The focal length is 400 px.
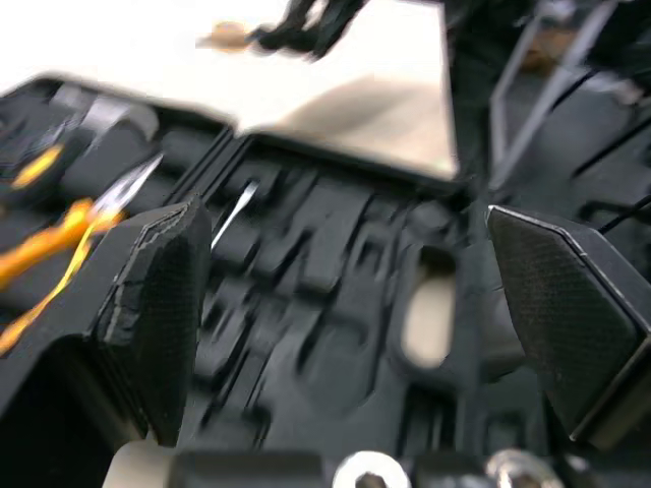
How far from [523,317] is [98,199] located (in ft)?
0.788

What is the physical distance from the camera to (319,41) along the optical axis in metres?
0.283

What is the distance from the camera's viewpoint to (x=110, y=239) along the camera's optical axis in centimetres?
6.7

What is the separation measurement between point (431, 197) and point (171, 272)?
24.5 centimetres

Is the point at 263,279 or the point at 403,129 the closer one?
the point at 263,279

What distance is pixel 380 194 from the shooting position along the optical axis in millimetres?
289

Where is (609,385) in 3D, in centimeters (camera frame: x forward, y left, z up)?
(6.0, -4.4, -2.2)

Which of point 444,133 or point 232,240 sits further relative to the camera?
point 444,133

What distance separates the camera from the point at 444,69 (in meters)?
0.450

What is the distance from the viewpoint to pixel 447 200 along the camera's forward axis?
28.6 centimetres

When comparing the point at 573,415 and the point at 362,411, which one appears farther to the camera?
the point at 362,411

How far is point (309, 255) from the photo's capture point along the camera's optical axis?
0.790 ft

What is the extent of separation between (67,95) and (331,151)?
0.213 m

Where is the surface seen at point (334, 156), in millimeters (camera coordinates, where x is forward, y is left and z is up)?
(291, -6, 64)

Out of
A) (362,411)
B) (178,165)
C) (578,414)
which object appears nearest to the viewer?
(578,414)

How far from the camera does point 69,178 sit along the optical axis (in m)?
0.245

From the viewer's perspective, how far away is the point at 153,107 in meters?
0.309

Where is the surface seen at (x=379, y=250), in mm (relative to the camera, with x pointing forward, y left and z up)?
(253, -34, -4)

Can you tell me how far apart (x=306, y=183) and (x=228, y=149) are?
61mm

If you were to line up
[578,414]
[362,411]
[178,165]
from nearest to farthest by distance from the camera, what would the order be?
[578,414], [362,411], [178,165]

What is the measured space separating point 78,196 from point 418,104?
304 mm

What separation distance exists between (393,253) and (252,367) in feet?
0.359

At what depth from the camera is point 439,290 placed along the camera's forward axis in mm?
244
